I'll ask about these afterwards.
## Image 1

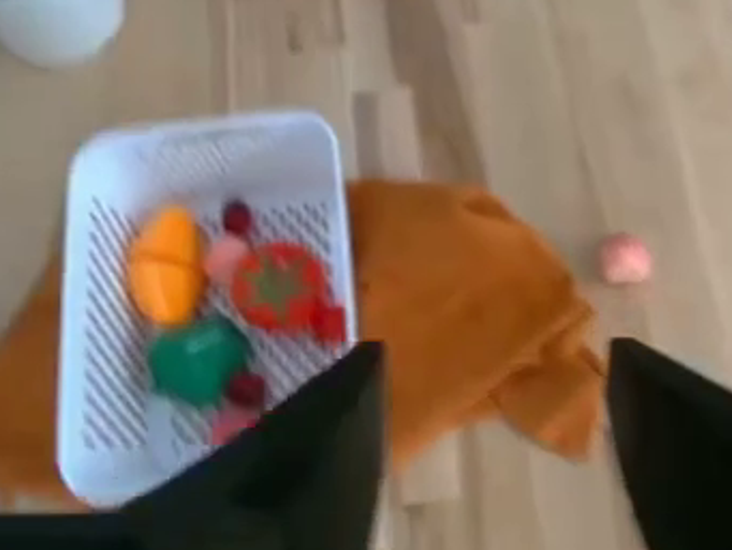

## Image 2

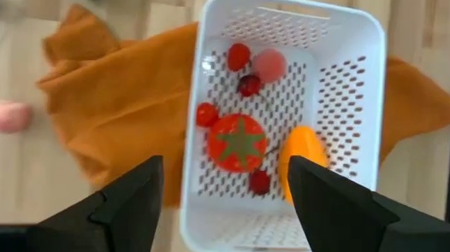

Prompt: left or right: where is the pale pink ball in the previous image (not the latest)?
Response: right

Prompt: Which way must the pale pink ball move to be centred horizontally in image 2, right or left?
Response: right

